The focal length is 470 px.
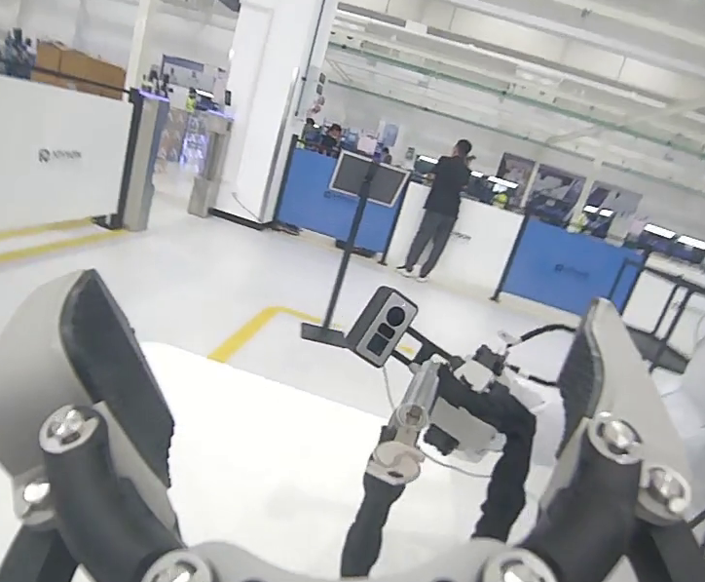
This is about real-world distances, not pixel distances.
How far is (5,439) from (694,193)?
7222mm

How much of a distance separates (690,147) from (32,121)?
6830 mm

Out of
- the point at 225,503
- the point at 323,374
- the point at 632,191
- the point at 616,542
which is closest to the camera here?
the point at 616,542

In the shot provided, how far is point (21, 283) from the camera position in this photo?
244.0 cm

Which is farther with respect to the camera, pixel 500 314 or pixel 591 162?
pixel 591 162

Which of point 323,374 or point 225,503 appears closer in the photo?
point 225,503

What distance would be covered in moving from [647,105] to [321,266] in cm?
466.9

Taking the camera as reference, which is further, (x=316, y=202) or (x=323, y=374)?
(x=316, y=202)

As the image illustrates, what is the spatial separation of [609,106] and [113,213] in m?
5.842

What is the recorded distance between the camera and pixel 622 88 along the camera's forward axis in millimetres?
5569

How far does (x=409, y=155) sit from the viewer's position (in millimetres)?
6086

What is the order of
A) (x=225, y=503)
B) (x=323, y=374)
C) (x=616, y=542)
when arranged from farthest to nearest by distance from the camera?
1. (x=323, y=374)
2. (x=225, y=503)
3. (x=616, y=542)

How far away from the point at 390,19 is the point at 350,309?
159.46 inches

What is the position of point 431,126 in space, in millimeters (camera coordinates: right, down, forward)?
(1057, -2184, 6095)

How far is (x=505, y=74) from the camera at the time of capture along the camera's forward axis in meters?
5.794

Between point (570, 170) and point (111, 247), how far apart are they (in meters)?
5.515

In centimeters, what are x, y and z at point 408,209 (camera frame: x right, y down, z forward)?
(57.7, -83.7, 476.1)

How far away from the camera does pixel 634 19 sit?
449.5 cm

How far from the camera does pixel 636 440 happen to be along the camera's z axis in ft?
0.273

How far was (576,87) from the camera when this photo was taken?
5.742 meters

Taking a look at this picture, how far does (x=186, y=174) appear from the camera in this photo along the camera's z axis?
15.183 feet

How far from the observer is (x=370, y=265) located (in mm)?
4719

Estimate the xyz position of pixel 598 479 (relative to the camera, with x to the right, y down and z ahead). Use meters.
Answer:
(0.041, 0.031, 0.077)
